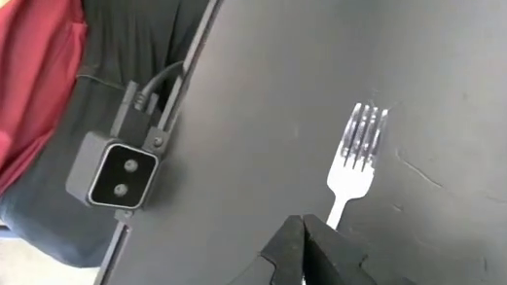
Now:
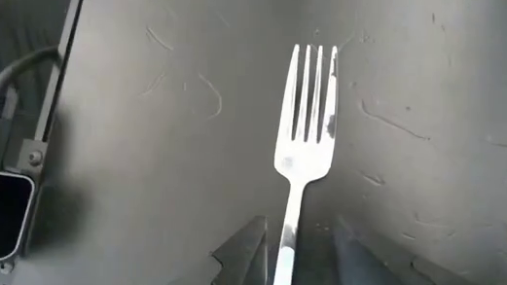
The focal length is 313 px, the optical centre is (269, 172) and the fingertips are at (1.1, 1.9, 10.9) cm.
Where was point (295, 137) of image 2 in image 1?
[346, 165]
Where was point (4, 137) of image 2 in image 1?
[145, 127]
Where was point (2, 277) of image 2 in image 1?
[124, 219]
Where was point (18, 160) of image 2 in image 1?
[145, 141]
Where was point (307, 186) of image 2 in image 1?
[348, 201]
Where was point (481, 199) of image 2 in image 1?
[471, 236]
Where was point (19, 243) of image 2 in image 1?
[143, 198]
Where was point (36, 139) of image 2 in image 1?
[159, 128]
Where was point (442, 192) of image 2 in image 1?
[444, 225]
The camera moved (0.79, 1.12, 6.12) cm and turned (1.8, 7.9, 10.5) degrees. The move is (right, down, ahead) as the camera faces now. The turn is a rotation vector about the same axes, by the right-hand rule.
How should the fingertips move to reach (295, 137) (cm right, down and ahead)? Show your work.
Same point in image 1: (346, 165)
Lens distortion: small
With the camera's turn undone = (346, 165) rotated by (-1.8, -7.9, -10.5) degrees = (300, 165)
Shift in y = 165 − 137 = 28 px
Pixels from centre = 165 − 172 = -7 px
Depth = (focal length × move down − pixels from centre × move ahead) ÷ shift = (313 × 1.12 − (-7) × 6.12) ÷ 28 = (350.56 − (-42.84)) ÷ 28 = 393.4 ÷ 28 = 14.0 cm
Right of the camera = (x − centre x) × depth ÷ focal length = (295 − 269) × 14.0 ÷ 313 = 1.2 cm
Down from the camera = (y − centre y) × depth ÷ focal length = (137 − 172) × 14.0 ÷ 313 = -1.6 cm
Offset = (right, down, depth) − fingertips = (1.2, -1.6, 14.0) − (1.1, 1.9, 10.9) = (0.1, -3.5, 3.1) cm
If I closed now, would that point be between the fingertips? no
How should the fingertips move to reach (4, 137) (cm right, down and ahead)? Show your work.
Same point in image 1: (145, 127)
Lens distortion: small
With the camera's turn undone = (145, 127) rotated by (-1.8, -7.9, -10.5) degrees = (87, 163)
Shift in x = 87 − 4 = 83 px
Pixels from centre = 87 − 269 = -182 px
Depth = (focal length × move right − pixels from centre × move ahead) ÷ shift = (313 × 0.79 − (-182) × 6.12) ÷ 83 = (247.27 − (-1113.84)) ÷ 83 = 1361.11 ÷ 83 = 16.4 cm
Right of the camera ≈ -14.1 cm
Down from the camera ≈ -1.9 cm
Offset = (right, down, depth) − fingertips = (-14.1, -1.9, 16.4) − (1.1, 1.9, 10.9) = (-15.2, -3.8, 5.5) cm
If I closed now, would that point be between the fingertips? no
